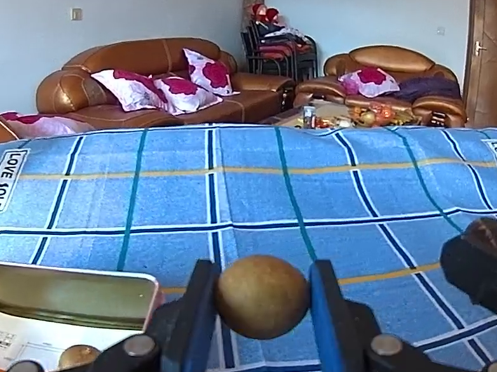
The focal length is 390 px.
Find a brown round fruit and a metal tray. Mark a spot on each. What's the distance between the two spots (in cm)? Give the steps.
Brown round fruit: at (261, 299), depth ≈ 10.5 cm
Metal tray: at (56, 294), depth ≈ 21.6 cm
Gap across the image ≈ 13.8 cm
Depth gap = 21.6 - 10.5 = 11.1 cm
Total distance = √(gap across the image² + depth gap²) = √(13.8² + 11.1²) = 17.7 cm
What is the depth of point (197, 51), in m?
3.237
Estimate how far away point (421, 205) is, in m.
0.386
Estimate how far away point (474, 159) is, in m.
0.448
